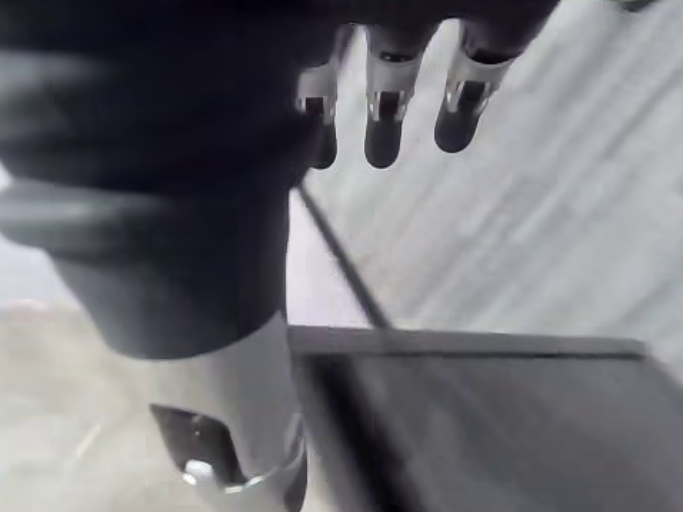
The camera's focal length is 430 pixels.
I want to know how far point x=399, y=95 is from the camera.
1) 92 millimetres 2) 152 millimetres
2)
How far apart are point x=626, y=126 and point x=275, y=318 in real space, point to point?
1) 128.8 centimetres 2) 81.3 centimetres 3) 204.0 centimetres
2)
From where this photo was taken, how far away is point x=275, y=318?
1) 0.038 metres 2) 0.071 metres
2)
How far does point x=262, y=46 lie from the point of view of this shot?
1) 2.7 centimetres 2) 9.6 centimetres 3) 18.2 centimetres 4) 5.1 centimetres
4)
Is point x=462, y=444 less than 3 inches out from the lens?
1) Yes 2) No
2)
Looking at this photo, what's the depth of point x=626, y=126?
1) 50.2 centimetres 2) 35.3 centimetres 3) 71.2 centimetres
3)
